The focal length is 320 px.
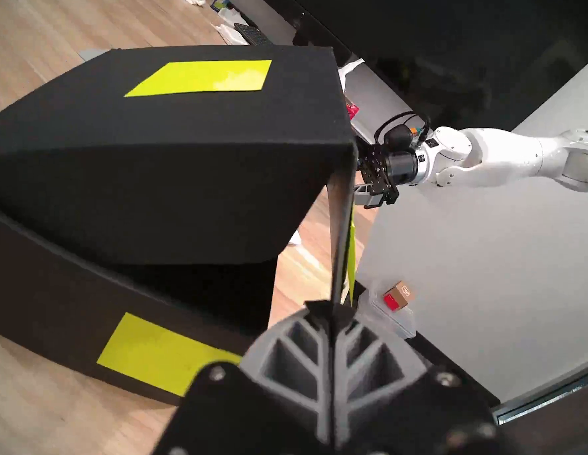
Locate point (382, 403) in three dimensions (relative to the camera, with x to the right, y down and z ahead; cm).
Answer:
(2.0, 4.0, 6.9)

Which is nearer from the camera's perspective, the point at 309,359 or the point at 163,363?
the point at 309,359

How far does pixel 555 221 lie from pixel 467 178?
1.119 meters

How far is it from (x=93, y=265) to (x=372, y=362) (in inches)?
6.14

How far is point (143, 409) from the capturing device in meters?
0.266

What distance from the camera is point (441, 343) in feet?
5.920

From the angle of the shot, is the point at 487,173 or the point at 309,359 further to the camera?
the point at 487,173

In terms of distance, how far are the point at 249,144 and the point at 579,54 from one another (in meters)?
1.340

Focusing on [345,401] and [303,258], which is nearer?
[345,401]

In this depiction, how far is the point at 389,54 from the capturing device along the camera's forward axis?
1079 millimetres

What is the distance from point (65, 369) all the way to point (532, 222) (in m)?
1.652

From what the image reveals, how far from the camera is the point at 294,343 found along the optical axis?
0.092m

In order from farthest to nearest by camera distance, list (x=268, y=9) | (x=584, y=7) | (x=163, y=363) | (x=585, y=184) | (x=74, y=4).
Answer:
(x=268, y=9) > (x=584, y=7) > (x=74, y=4) > (x=585, y=184) > (x=163, y=363)

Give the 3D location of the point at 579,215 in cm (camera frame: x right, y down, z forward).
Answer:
(127.0, -5.3, 120.9)

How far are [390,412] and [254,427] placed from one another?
0.092 feet

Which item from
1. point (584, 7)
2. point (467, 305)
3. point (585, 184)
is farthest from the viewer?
point (467, 305)

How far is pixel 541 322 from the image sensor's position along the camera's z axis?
152.5cm

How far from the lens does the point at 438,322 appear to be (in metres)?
1.733

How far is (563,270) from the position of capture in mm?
1349

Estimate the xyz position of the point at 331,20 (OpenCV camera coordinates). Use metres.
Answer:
(0.126, -0.746, 1.089)

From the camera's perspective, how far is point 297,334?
0.100 meters

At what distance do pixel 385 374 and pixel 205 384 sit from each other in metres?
0.047

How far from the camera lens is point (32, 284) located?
7.08 inches
